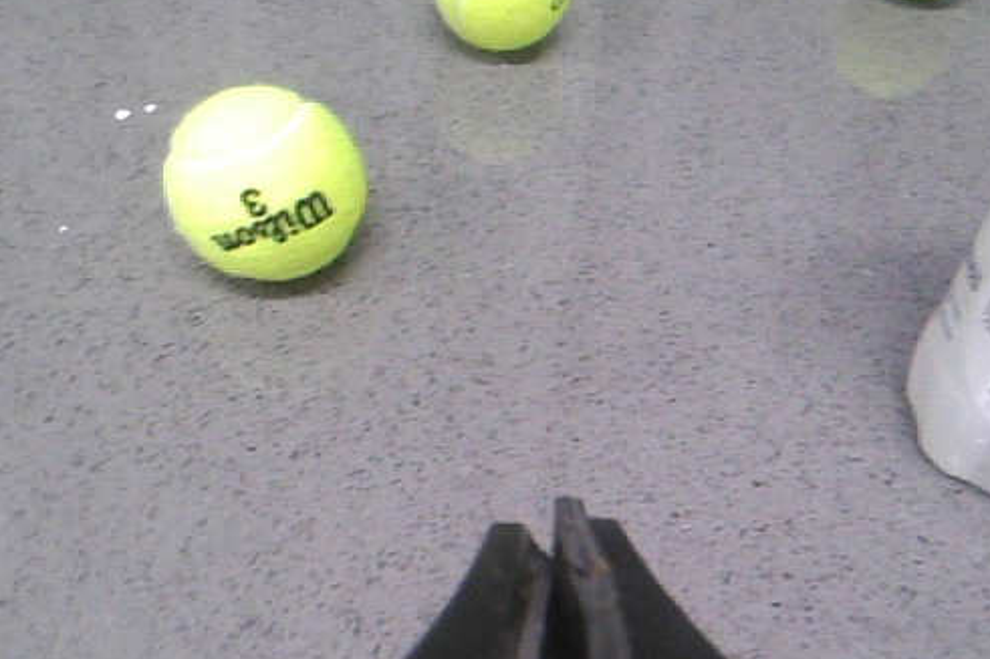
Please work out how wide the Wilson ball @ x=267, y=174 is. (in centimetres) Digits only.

7

